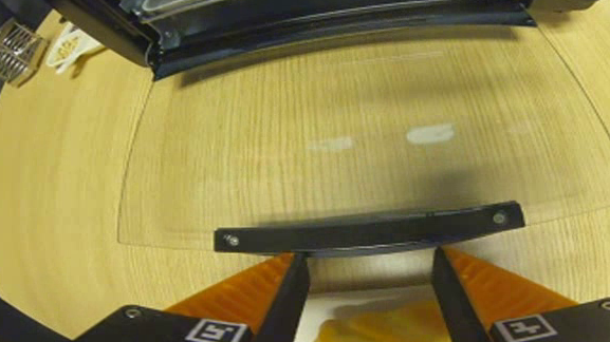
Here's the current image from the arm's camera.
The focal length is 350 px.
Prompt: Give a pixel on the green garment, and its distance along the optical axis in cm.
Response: I don't see a green garment.

Prompt: Where in the image can you see the dark door handle?
Response: <370, 230>

Prompt: how far apart point <234, 162> and point <325, 193>
Give it in cm. Reply in plain English.
Response: Straight line: 6.7 centimetres.

